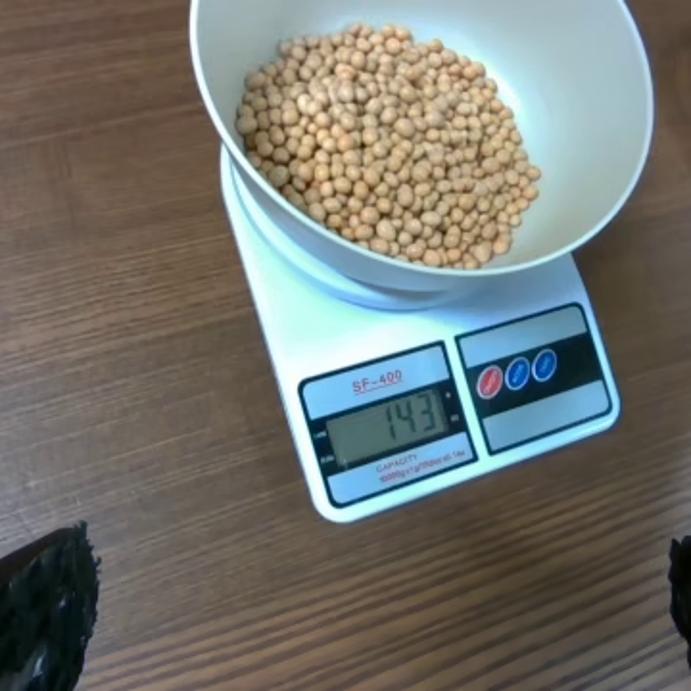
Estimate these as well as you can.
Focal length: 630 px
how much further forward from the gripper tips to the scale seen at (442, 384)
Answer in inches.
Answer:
approximately 6.6in
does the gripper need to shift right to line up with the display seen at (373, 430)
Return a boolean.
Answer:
false
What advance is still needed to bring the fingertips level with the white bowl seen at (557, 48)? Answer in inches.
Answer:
approximately 8.9in
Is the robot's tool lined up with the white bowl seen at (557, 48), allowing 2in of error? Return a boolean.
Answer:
false
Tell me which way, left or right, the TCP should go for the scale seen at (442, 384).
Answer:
right
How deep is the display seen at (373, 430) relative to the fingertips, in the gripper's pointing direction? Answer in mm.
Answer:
approximately 152mm
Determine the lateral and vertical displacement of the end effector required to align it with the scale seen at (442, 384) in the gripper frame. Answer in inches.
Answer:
0.8in right, 2.5in down
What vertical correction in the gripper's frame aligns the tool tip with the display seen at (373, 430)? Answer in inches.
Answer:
3.0in down
